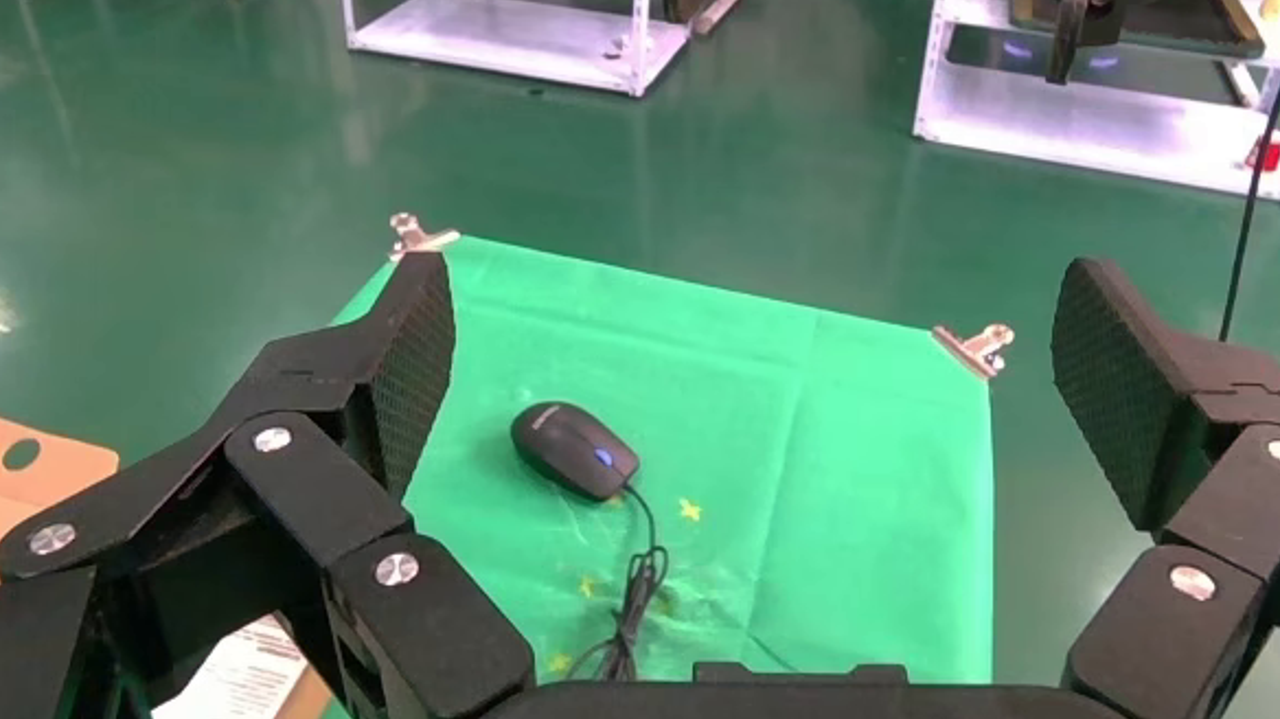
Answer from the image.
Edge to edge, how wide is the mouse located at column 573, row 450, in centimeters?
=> 5.7
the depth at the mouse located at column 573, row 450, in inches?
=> 28.6
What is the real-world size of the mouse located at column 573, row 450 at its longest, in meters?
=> 0.100
